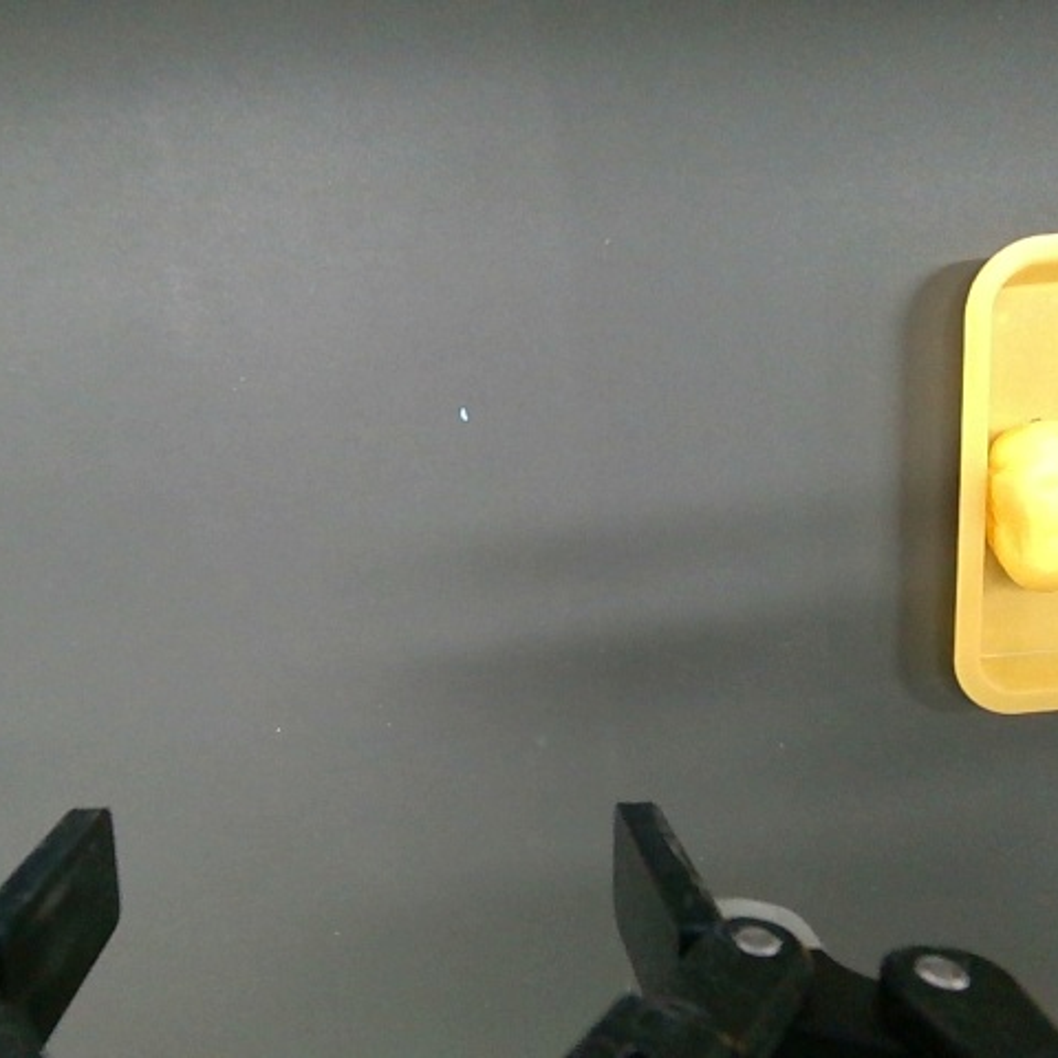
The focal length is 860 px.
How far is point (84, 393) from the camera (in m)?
0.483
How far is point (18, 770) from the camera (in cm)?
52.8
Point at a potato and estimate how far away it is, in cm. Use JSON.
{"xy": [1052, 503], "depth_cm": 44.2}
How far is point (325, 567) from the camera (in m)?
0.502
